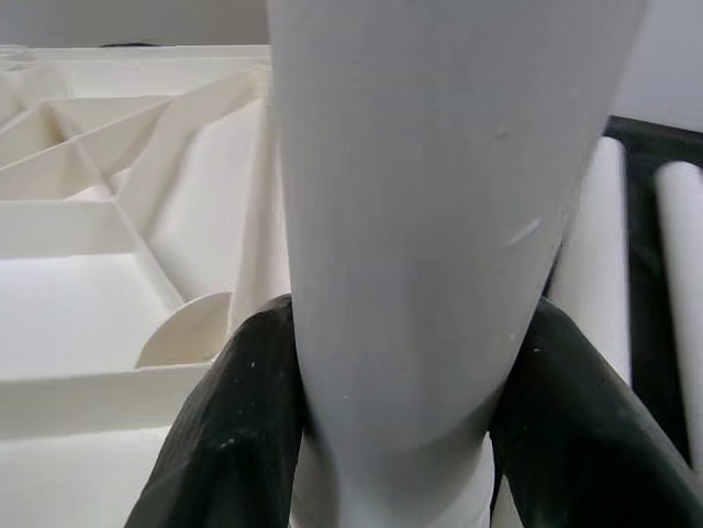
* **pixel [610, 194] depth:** 26 centimeters
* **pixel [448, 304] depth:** 5 centimeters
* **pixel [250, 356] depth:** 6 centimeters
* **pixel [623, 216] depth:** 25 centimeters
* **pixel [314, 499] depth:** 8 centimeters
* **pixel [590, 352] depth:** 6 centimeters
